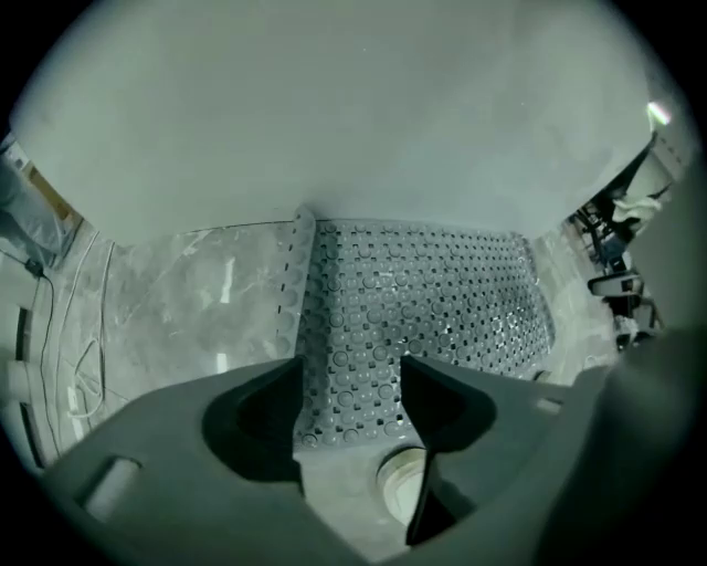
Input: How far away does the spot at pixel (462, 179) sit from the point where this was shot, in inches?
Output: 9.0 inches from the camera.
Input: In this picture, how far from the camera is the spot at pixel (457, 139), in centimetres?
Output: The depth is 16.5 centimetres.
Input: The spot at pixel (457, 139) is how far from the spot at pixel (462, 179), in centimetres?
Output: Best guess: 8.1 centimetres.
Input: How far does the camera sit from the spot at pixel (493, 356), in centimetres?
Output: 23.8 centimetres.
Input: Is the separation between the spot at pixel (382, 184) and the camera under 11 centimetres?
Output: no
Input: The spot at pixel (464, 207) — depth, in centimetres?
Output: 29.2 centimetres, roughly.
